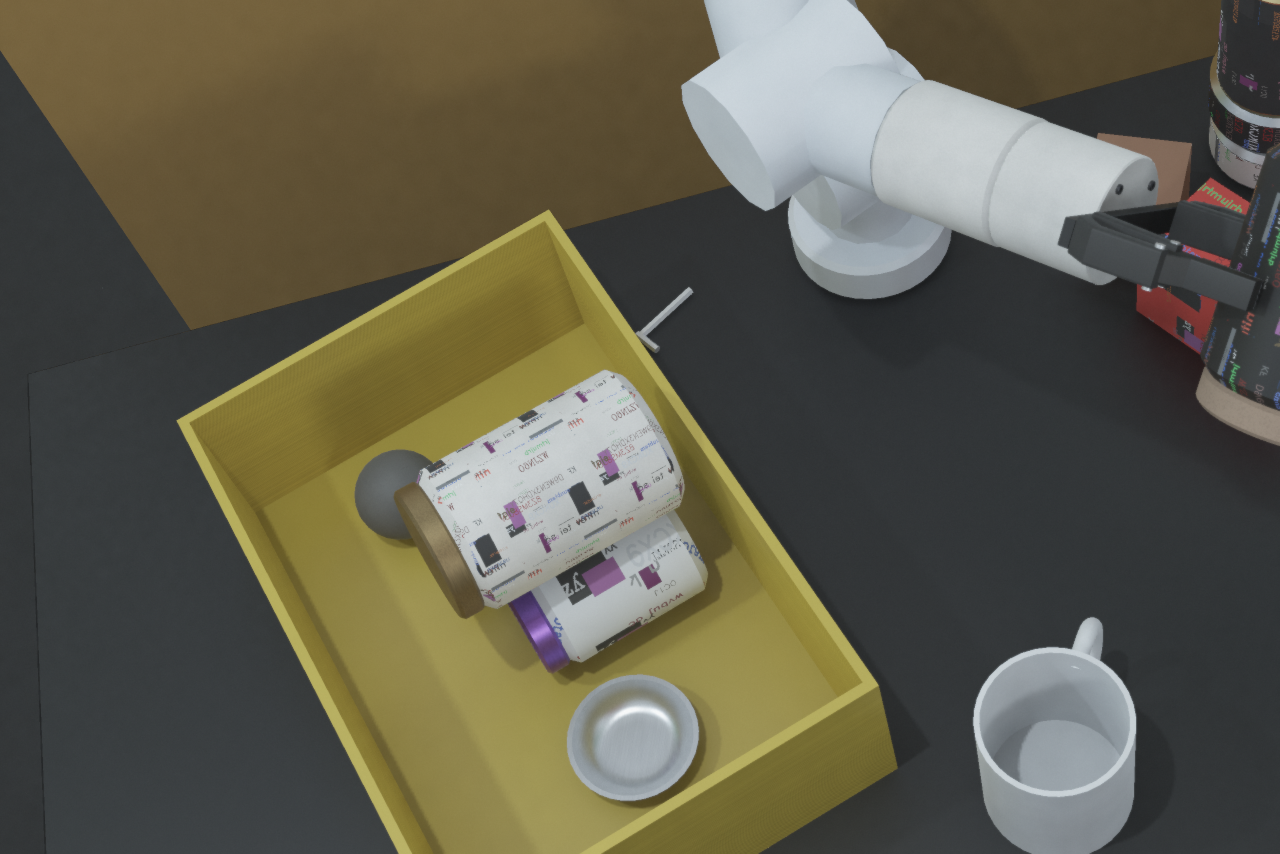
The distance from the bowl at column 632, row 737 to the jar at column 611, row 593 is 9 cm.
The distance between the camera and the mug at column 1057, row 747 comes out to 120 cm.
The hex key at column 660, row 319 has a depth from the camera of 139 cm.
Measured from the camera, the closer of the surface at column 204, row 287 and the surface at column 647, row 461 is the surface at column 647, row 461.
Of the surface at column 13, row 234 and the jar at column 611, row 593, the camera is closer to the jar at column 611, row 593.
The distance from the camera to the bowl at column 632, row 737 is 124 cm.
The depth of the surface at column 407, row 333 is 132 cm.
